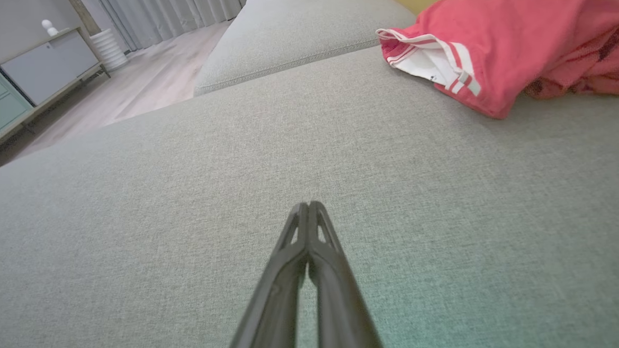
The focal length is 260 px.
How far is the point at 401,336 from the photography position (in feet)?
0.406

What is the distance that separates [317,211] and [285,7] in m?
0.893

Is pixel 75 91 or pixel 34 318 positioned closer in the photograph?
pixel 34 318

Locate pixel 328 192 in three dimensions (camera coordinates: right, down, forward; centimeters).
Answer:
(1.4, 1.3, 19.0)

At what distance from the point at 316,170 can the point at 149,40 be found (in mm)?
4093

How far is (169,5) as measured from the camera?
10.243ft

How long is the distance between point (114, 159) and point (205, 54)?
2234mm

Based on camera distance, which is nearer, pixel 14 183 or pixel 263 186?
pixel 263 186

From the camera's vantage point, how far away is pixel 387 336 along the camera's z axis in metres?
0.125

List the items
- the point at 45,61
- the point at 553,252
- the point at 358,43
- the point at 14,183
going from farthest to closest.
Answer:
the point at 45,61
the point at 358,43
the point at 14,183
the point at 553,252

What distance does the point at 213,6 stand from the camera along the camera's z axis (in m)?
3.169

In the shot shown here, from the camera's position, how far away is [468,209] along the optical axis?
159 mm

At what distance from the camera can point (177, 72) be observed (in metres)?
2.028

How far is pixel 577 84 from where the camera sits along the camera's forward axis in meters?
0.206

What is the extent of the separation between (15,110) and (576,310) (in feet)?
8.809

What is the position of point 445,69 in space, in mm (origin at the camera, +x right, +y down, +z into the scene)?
(116, -90, 229)

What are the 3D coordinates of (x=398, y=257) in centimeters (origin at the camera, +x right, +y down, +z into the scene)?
(5.2, 4.8, 14.8)

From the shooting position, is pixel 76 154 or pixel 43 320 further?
pixel 76 154

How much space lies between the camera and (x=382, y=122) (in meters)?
0.234

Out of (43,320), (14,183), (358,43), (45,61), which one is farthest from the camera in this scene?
(45,61)

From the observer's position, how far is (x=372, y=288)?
14.1 cm

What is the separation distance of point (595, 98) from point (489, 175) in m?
0.131

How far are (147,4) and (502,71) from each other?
13.270ft
